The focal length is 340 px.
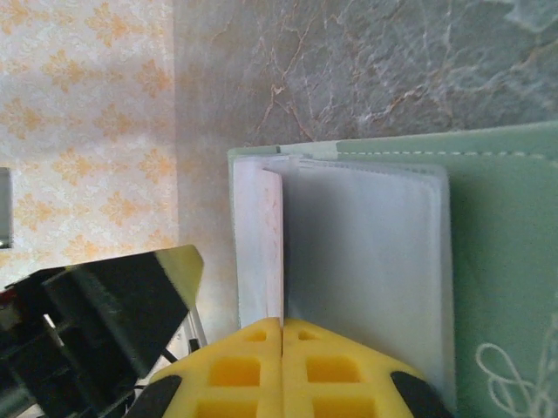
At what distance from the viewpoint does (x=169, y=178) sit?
23.43 inches

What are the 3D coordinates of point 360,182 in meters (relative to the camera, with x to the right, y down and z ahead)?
(0.018, -0.006, 0.081)

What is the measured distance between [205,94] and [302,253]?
8.75 inches

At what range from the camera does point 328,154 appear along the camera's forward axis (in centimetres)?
10.2

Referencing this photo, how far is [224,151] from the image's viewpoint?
0.230 metres

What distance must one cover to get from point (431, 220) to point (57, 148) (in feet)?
1.966

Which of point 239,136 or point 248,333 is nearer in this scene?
point 248,333

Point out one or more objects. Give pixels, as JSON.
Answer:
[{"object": "credit card", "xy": [260, 244]}]

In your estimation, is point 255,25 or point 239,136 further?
point 239,136

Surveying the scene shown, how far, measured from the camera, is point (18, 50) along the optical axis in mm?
475

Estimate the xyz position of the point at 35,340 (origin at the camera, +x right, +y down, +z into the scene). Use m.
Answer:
(-0.111, 0.060, 0.151)

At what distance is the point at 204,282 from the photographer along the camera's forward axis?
0.346 metres

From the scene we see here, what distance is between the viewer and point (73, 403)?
15.4cm

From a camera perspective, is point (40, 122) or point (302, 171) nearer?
point (302, 171)

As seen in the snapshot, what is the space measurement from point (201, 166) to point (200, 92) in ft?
0.223

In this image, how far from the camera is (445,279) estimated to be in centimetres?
6.1

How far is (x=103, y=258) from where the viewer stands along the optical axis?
58.7cm

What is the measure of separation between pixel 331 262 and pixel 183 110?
15.30 inches
